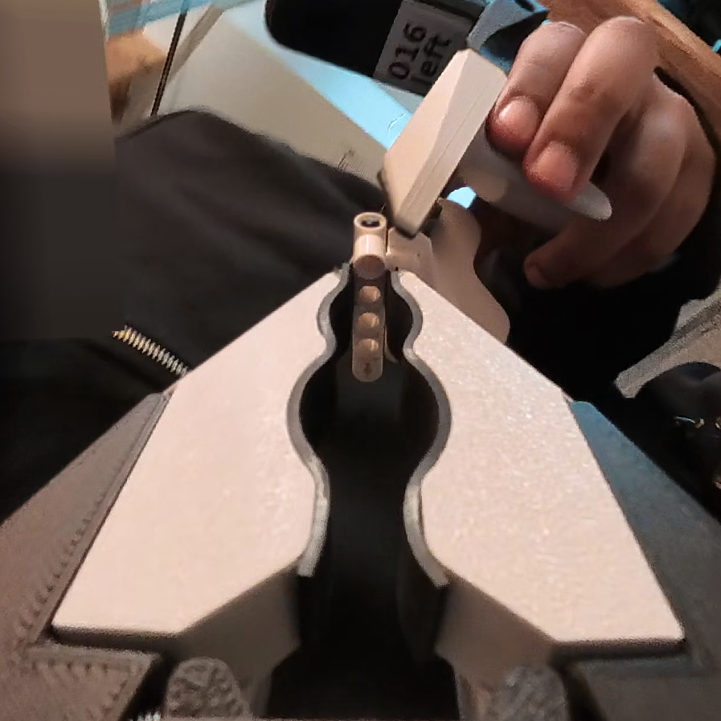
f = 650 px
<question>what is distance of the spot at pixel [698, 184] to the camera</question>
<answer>about 20.9cm</answer>
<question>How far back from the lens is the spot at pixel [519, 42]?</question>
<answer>about 18.8cm</answer>
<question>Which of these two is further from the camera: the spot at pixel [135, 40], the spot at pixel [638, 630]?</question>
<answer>the spot at pixel [135, 40]</answer>
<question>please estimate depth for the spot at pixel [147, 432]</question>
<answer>about 8.9cm</answer>
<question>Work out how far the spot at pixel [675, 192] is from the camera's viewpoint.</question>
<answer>about 20.7cm</answer>
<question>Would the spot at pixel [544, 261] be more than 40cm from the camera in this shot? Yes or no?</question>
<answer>no</answer>
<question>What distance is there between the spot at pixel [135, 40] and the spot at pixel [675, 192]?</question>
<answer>about 507.4cm</answer>
